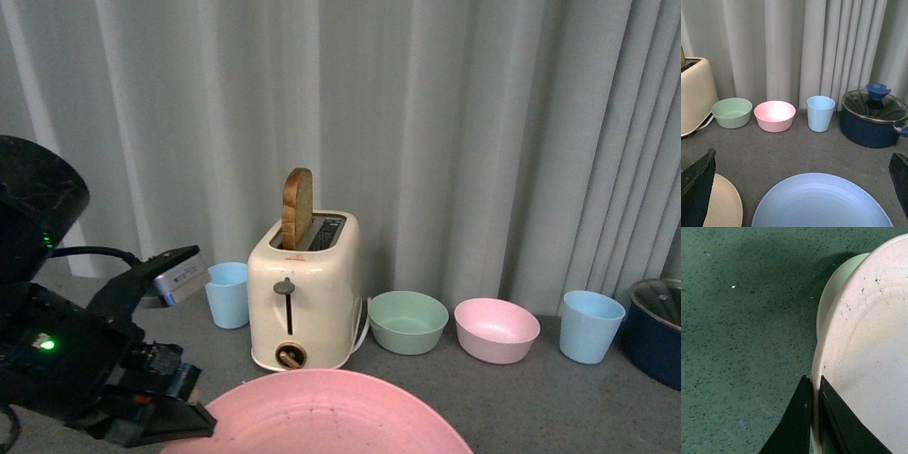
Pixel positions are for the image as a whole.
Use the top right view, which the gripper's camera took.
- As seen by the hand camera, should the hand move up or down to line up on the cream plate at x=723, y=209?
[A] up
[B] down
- B
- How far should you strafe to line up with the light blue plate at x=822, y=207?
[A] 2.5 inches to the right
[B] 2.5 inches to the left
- A
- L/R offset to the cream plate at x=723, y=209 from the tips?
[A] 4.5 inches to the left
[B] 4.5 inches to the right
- A
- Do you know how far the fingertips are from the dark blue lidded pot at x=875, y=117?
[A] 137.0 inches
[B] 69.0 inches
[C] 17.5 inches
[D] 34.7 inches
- C
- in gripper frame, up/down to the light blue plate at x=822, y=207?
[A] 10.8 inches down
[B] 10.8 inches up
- A
